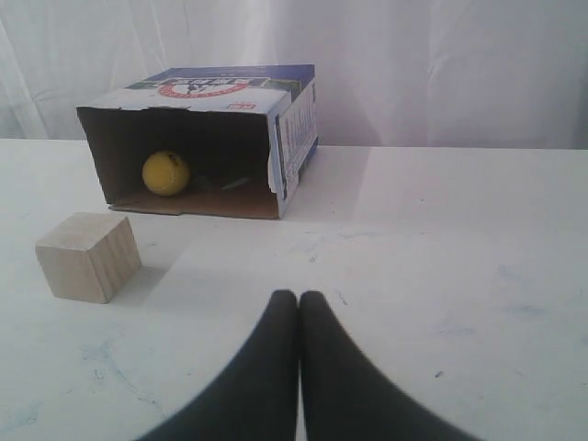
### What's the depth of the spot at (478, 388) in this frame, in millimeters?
304

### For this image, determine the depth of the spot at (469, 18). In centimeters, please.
59.9

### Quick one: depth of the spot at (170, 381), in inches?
13.1

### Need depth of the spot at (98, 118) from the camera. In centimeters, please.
51.7

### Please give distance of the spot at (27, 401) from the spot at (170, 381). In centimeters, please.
10.3

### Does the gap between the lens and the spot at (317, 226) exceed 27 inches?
No.

